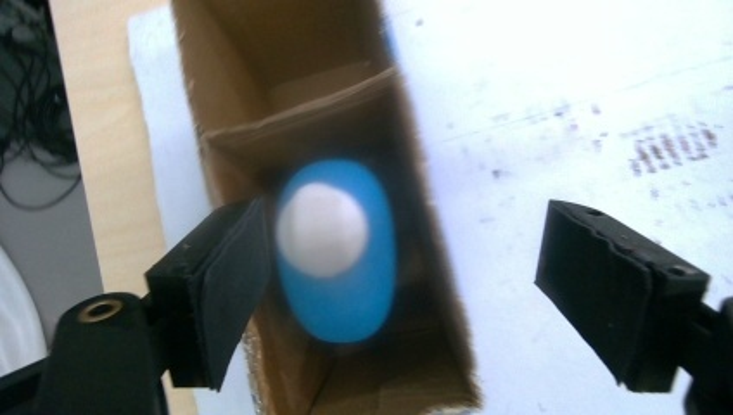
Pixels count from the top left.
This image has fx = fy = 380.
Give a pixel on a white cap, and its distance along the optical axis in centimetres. column 320, row 229, 13.5 cm
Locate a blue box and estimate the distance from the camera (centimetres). I can't tell, because I don't see any blue box.
